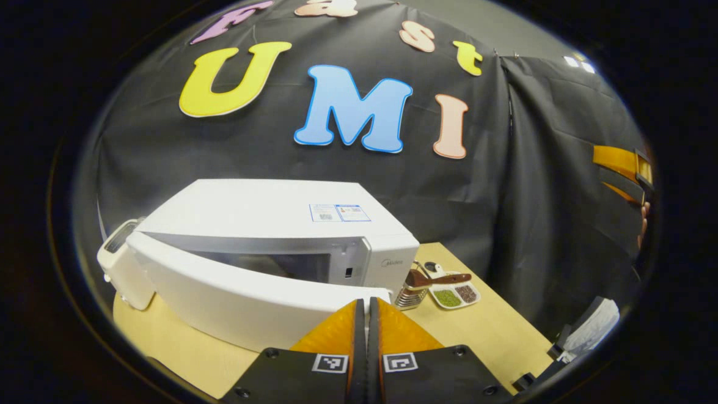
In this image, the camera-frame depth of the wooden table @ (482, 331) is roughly 32 centimeters.
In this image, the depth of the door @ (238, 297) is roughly 12 centimeters.
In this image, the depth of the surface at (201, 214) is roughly 22 centimeters.
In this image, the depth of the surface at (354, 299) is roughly 14 centimeters.
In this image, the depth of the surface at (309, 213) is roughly 29 centimeters.
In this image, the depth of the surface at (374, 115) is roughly 59 centimeters.
